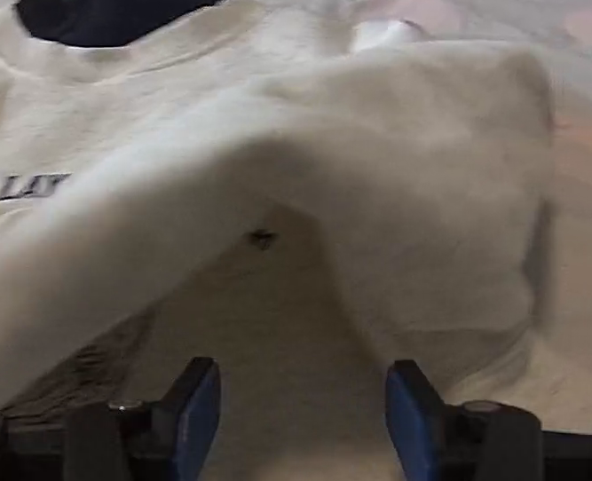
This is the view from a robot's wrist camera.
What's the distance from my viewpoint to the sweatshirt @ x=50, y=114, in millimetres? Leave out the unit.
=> 314
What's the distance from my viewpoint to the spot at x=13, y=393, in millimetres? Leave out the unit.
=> 142
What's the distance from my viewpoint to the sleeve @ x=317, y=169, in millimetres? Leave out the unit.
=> 147
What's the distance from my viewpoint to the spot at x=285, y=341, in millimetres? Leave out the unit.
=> 222
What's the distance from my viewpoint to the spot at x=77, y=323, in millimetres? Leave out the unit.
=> 142
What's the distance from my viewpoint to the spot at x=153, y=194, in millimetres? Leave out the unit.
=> 142
